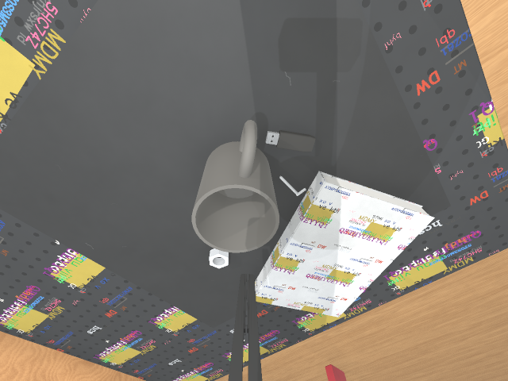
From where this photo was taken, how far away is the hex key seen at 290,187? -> 288 mm
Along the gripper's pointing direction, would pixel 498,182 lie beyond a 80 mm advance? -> yep
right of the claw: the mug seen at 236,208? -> nope
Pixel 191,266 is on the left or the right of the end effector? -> left
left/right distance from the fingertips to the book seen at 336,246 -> right by 110 mm
